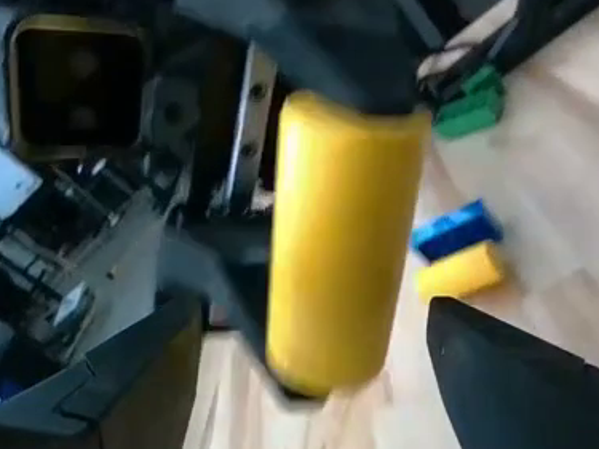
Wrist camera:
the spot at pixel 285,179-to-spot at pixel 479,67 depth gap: 479 mm
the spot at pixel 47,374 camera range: 3491 mm
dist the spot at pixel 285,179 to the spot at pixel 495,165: 426 mm
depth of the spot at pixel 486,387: 83 mm
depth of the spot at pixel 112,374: 68 mm
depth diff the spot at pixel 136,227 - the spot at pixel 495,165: 4543 mm
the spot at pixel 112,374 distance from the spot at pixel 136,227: 5211 mm
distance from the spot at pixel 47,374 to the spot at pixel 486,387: 3984 mm
